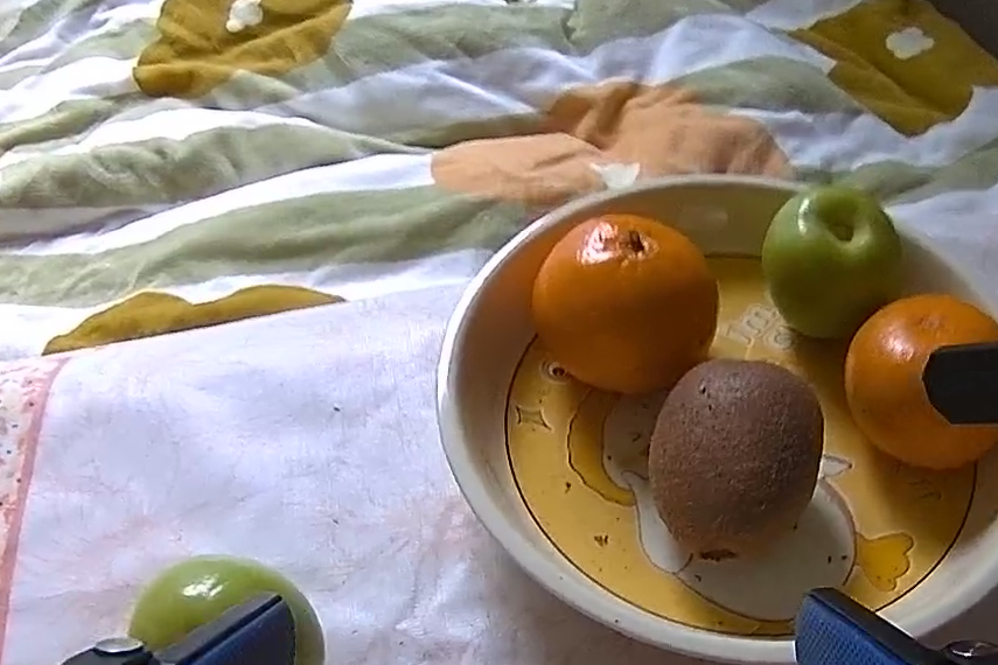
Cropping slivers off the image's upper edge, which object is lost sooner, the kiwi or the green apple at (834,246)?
the green apple
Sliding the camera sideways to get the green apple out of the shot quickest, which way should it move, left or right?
left
